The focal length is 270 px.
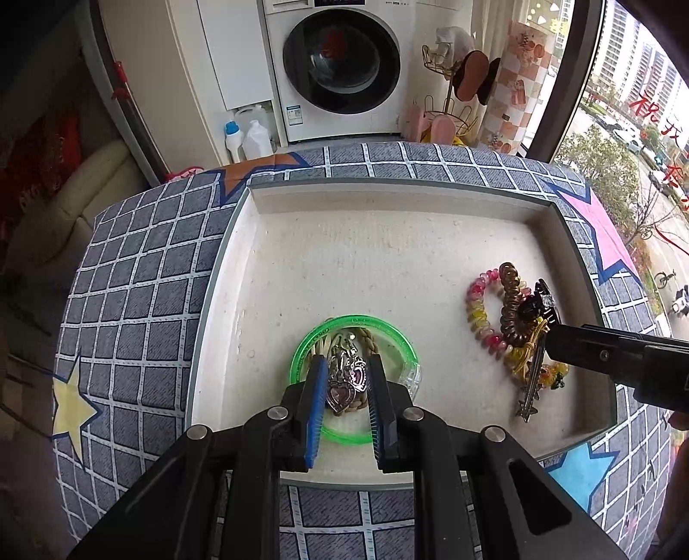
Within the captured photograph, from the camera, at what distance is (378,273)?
0.193m

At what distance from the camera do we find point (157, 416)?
0.149 m

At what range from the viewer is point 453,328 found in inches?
6.74

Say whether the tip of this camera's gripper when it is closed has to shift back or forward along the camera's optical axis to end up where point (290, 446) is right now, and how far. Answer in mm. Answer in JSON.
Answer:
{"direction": "back", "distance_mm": 63}

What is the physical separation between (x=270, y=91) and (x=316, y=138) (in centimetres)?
34.5

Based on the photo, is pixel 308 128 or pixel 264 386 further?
pixel 308 128

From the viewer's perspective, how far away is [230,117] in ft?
3.181

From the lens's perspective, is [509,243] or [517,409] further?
[509,243]

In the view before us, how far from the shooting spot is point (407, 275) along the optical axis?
0.629ft

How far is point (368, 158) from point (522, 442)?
0.970 ft

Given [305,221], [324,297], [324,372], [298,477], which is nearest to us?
[324,372]

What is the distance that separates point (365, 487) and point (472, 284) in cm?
15.7

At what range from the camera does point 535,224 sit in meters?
0.213

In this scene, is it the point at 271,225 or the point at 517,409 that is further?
the point at 271,225

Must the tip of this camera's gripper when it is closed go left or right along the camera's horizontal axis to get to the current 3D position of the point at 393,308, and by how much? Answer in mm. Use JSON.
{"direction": "right", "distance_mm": 32}

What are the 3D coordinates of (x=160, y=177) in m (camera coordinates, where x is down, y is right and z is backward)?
(-0.494, -0.790, -0.839)

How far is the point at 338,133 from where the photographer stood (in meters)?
1.146

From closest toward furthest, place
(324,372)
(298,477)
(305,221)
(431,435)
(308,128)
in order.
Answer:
(431,435)
(324,372)
(298,477)
(305,221)
(308,128)

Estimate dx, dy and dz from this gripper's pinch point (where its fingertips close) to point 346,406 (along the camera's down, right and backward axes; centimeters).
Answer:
(3.0, 0.0, -1.4)

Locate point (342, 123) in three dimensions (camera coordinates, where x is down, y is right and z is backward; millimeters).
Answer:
(-825, -22, -1097)

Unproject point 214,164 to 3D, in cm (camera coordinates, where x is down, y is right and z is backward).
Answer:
(-53.8, -55.1, -90.4)

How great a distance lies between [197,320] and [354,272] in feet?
0.423

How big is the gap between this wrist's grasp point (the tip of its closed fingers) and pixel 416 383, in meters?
0.053

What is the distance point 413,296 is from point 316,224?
0.100 metres

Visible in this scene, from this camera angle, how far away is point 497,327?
6.63 inches

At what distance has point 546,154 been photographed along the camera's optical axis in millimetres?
759

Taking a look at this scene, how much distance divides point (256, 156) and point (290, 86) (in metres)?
0.361
